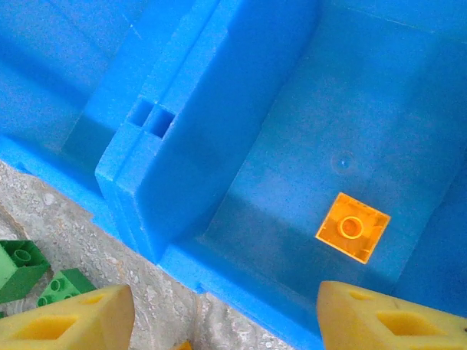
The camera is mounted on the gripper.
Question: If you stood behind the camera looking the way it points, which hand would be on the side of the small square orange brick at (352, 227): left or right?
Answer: right

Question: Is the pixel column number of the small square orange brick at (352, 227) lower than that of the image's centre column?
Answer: no

